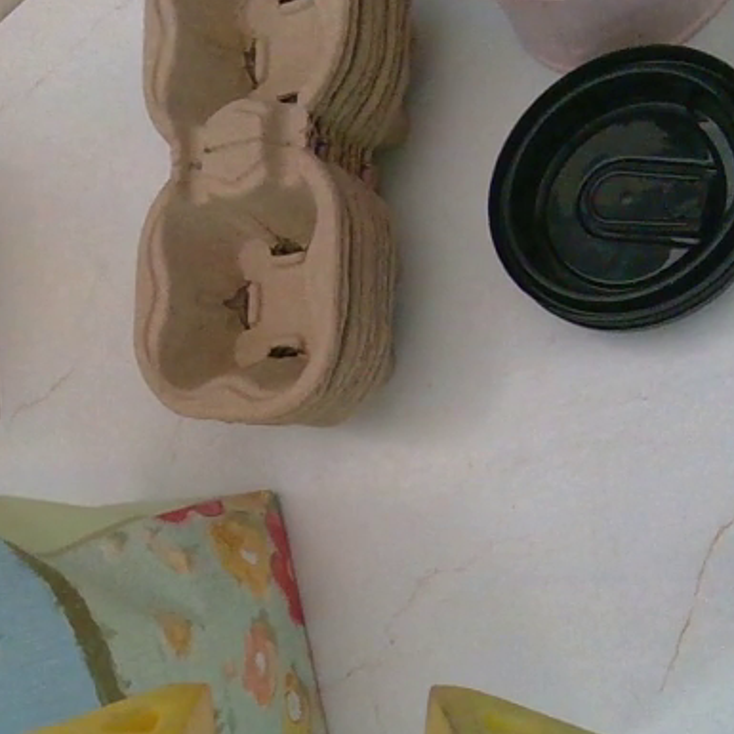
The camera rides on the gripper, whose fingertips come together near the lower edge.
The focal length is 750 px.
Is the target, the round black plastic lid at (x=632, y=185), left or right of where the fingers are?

Right.

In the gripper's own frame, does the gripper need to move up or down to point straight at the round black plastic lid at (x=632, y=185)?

Up.

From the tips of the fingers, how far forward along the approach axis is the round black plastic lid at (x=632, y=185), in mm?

Approximately 209 mm.

